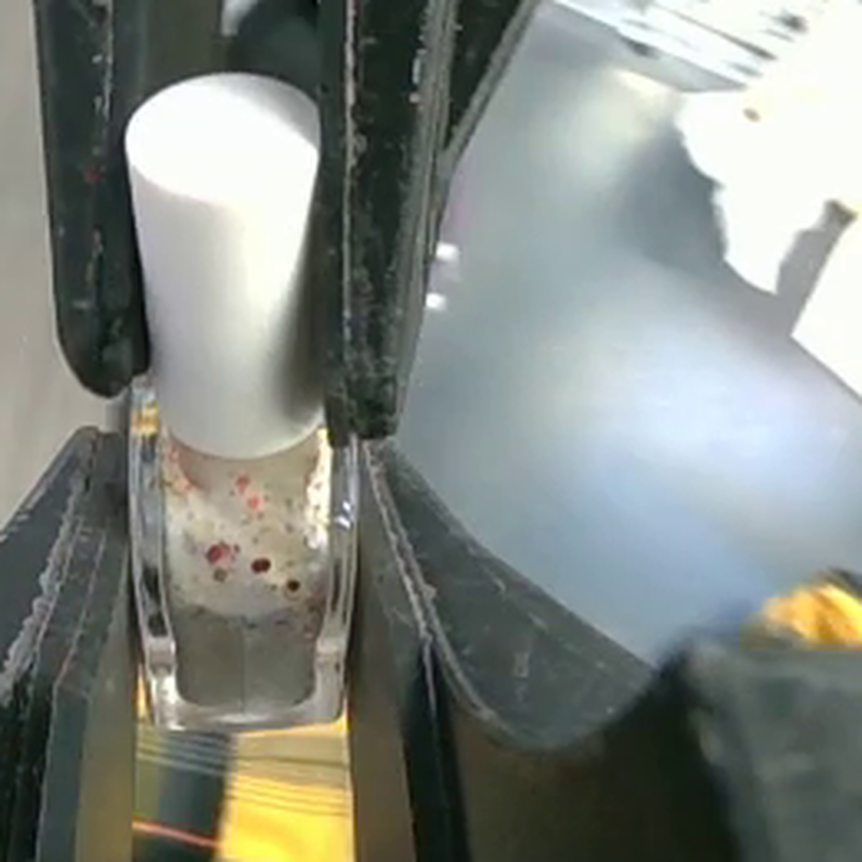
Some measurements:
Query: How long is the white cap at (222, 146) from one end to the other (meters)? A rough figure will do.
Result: 0.03 meters
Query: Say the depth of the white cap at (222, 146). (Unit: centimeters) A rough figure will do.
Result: 10 centimeters
